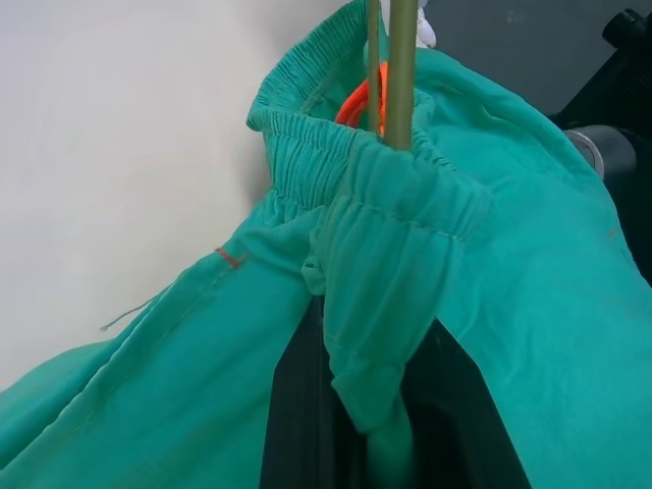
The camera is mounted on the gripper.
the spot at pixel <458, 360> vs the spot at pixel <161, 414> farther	the spot at pixel <161, 414>
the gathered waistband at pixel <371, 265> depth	5.8 cm
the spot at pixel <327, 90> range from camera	13.8 cm
